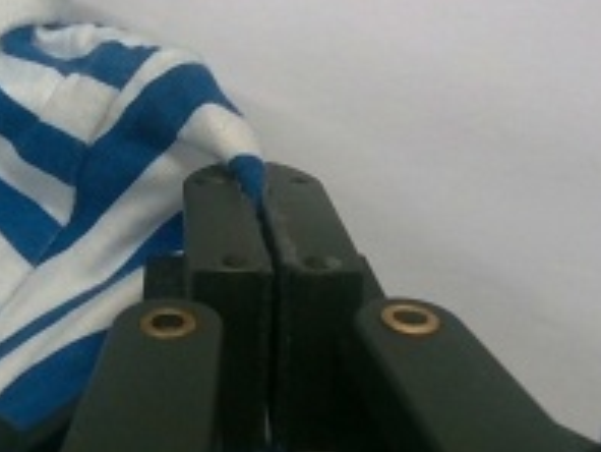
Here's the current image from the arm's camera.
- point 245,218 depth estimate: 9.3 centimetres
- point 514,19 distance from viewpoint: 17.7 centimetres
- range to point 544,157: 15.5 centimetres
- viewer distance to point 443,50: 16.9 centimetres
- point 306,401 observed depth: 8.1 centimetres
